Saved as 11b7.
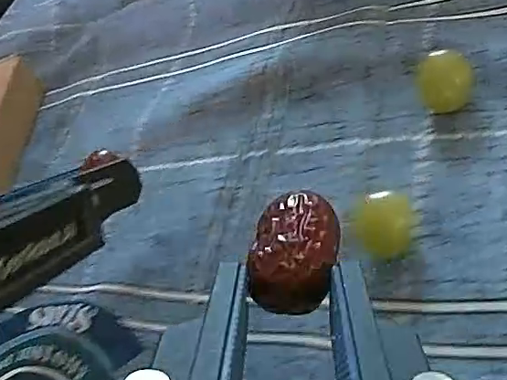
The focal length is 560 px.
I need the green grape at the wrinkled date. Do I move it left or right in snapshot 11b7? left
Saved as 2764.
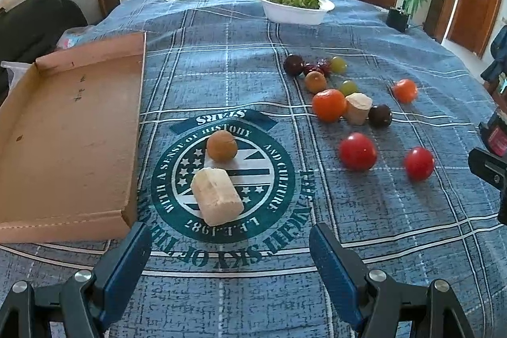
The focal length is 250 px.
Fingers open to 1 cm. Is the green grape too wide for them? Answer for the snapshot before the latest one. yes
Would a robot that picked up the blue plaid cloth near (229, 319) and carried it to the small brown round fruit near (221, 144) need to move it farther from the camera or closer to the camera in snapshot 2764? farther
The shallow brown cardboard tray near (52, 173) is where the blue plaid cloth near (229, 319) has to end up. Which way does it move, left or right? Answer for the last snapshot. left
